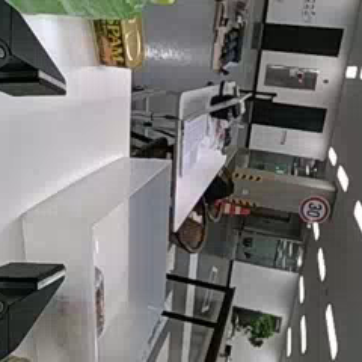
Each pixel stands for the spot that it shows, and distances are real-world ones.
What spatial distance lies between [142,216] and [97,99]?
244 mm

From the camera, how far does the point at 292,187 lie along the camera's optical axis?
8.335 m

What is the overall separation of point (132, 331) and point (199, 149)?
1.091 metres

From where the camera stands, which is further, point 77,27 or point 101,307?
point 101,307

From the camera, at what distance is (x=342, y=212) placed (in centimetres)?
690.0

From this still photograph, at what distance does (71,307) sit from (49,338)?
76 mm

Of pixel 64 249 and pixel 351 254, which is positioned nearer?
pixel 64 249

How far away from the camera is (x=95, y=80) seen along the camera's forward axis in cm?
47.9

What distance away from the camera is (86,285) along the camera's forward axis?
0.369 m

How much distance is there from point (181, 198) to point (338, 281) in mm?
6137

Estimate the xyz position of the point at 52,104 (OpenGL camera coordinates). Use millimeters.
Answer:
(-152, 91, -401)

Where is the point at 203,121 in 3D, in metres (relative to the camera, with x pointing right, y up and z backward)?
(0.107, 0.283, -1.547)

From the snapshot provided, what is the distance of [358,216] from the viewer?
5.638 meters

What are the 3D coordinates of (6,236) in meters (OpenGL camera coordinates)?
(-0.186, -0.059, -0.366)

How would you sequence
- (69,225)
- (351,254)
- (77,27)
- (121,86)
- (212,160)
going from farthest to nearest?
1. (351,254)
2. (212,160)
3. (121,86)
4. (77,27)
5. (69,225)

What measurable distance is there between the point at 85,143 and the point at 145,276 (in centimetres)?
32.5

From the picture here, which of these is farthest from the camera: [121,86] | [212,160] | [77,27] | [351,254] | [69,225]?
[351,254]

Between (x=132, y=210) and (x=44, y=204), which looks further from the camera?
(x=132, y=210)

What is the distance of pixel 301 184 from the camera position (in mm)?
8243

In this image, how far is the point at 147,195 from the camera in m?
0.617

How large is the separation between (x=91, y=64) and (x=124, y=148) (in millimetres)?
176

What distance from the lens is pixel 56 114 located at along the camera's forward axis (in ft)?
1.352

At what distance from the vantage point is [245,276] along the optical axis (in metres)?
11.459
